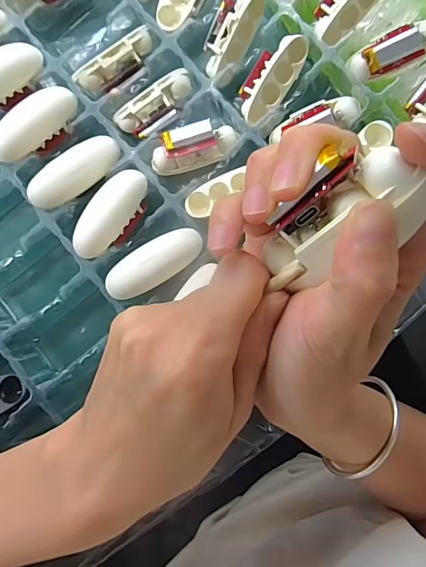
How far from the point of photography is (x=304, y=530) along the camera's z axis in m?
0.28

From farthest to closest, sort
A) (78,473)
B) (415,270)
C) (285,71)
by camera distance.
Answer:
(285,71)
(78,473)
(415,270)

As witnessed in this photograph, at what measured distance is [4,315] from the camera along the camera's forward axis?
307mm

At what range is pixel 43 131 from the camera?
28.6 cm

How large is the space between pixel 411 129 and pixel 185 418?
0.367 ft

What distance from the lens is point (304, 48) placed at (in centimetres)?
25.3

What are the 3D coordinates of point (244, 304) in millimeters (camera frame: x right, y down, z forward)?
(12, 6, 135)

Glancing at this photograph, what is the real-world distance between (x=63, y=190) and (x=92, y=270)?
55 millimetres

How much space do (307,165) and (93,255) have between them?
190mm

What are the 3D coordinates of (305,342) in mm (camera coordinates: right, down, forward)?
(32, 18, 133)

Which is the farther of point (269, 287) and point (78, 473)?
point (78, 473)

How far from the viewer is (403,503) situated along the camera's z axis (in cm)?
25.7

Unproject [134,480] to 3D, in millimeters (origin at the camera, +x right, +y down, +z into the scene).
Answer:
(-27, 70, 160)

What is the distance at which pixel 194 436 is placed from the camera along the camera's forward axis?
0.473 ft

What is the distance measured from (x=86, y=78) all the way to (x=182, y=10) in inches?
3.28

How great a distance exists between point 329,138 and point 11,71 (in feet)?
0.86

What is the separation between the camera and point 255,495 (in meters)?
0.34

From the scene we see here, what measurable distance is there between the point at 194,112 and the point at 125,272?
12.2 cm

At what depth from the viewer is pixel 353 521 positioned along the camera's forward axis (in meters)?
0.28

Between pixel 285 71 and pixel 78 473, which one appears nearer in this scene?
pixel 78 473

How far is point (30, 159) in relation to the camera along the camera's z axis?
28.9cm

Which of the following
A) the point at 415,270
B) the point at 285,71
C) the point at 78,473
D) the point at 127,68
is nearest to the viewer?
the point at 415,270
